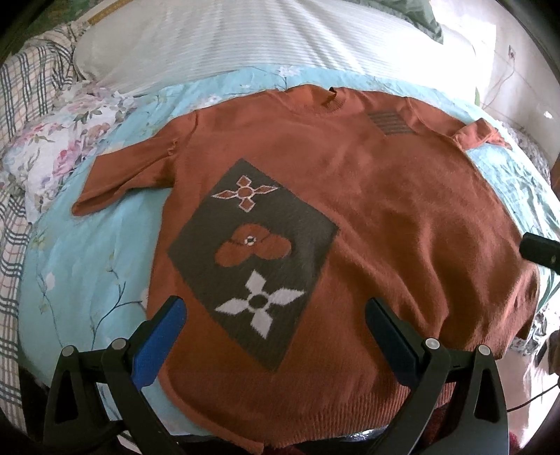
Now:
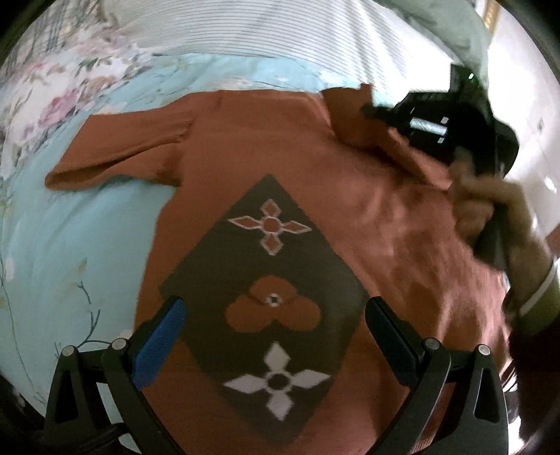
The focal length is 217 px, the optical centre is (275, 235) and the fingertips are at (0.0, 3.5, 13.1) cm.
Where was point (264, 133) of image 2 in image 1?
[234, 131]
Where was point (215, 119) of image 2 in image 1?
[195, 132]
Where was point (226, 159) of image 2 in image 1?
[206, 157]
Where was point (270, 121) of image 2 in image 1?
[238, 122]
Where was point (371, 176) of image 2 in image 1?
[333, 139]
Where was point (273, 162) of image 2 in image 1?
[243, 149]
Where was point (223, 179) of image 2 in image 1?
[205, 171]
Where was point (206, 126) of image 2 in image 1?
[189, 139]
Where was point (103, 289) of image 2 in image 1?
[127, 267]
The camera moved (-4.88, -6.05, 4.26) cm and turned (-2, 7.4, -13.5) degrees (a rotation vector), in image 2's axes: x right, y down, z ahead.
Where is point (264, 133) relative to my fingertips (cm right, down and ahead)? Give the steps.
Same point in image 1: (234, 131)
Lens distortion: small
Without the rotation = (234, 131) rotated by (2, -7.4, 13.5) degrees = (231, 108)
Shift in x = 231 - 264 = -33 px
Pixels from centre = 231 - 275 = -44 px
Depth = (focal length * move right - pixels from centre * move ahead) / shift = (217 * (-4.88) - (-44) * 4.26) / (-33) = (-1058.96 - (-187.44)) / (-33) = -871.52 / (-33) = 26.4 cm
Right of the camera ≈ -1.5 cm
Down from the camera ≈ -13.5 cm
From the fingertips = (right, down, depth) - fingertips = (-1.5, -13.5, 26.4) - (0.0, 3.5, 13.1) = (-1.5, -17.0, 13.3) cm
Between the fingers? no
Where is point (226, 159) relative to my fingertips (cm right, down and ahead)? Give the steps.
Same point in image 1: (206, 157)
Lens distortion: too large to triangulate
Depth by eye ≈ 21.8 cm
Right of the camera ≈ -5.3 cm
Down from the camera ≈ -8.2 cm
From the fingertips = (right, down, depth) - fingertips = (-5.3, -8.2, 21.8) - (0.0, 3.5, 13.1) = (-5.3, -11.7, 8.7) cm
Between the fingers? no
